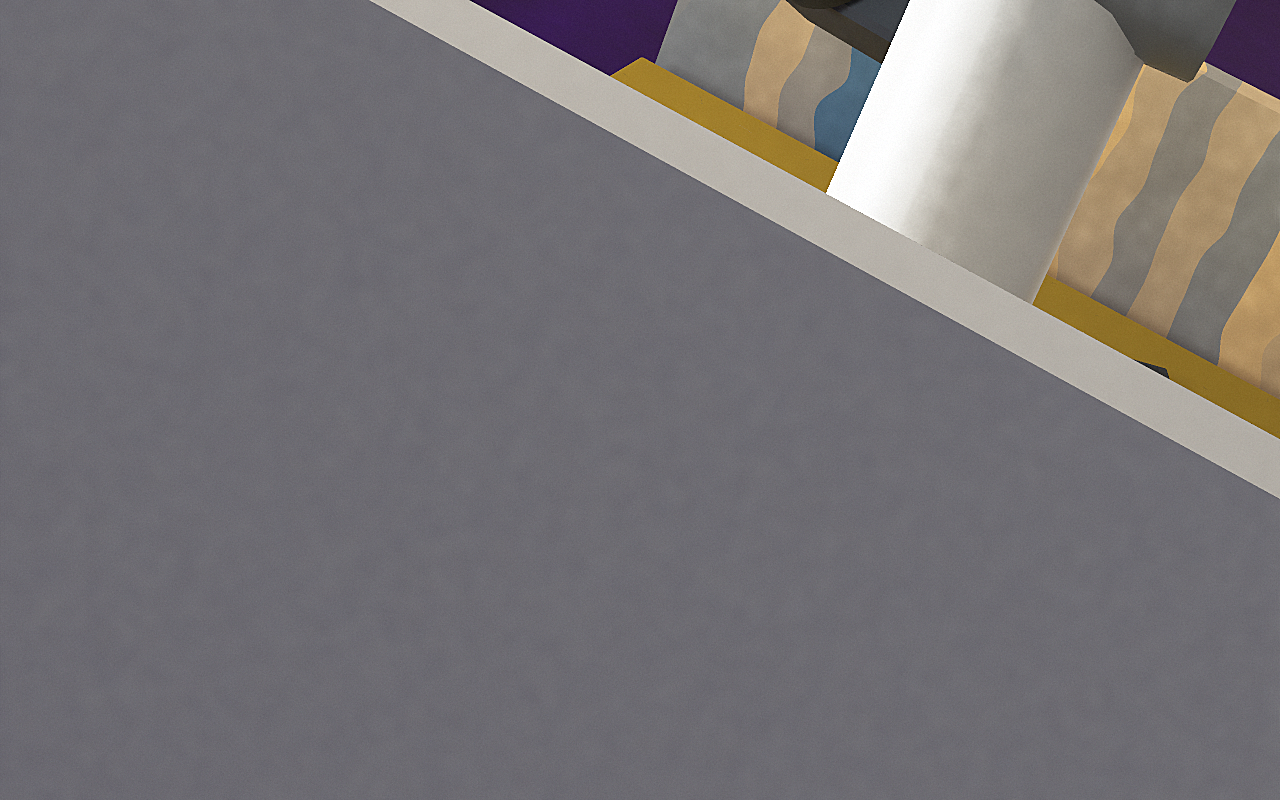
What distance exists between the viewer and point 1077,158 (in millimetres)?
641

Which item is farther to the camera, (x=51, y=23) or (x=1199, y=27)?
(x=1199, y=27)

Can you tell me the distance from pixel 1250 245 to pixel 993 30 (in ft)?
3.10

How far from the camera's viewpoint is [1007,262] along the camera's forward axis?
2.110 feet

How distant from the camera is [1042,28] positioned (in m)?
0.62

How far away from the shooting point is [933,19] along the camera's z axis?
63.7 centimetres

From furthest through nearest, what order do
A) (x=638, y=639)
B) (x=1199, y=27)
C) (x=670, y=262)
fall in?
(x=1199, y=27) > (x=638, y=639) > (x=670, y=262)

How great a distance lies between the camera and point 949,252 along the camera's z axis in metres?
0.64

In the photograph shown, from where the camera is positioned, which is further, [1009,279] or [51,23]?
[1009,279]

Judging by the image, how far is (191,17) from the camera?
1.666 feet

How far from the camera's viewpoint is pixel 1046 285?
4.975 feet

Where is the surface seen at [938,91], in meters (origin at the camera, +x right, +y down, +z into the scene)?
(0.074, -0.076, 0.634)

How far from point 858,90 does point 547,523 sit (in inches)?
44.23

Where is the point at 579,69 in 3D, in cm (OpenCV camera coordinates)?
(-1.2, -6.4, 49.2)

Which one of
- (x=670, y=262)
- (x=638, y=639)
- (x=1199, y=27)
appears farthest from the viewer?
(x=1199, y=27)

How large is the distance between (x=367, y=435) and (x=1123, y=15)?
8.74 inches

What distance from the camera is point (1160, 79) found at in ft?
4.97

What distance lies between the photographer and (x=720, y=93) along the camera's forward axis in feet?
5.42

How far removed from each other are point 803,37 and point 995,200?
99.1cm

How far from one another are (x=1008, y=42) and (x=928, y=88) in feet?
0.08

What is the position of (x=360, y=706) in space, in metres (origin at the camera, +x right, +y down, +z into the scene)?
(-0.061, 0.067, 0.558)

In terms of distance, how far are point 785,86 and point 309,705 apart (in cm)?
110.9

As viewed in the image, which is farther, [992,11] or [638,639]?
[992,11]
